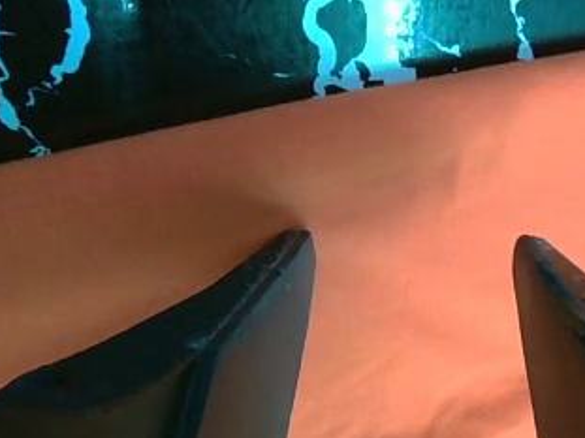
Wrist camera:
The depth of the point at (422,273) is 172 mm.
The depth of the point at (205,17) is 122 mm.
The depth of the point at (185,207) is 137 mm.
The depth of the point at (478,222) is 171 mm.
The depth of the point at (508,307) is 192 mm.
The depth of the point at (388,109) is 145 mm.
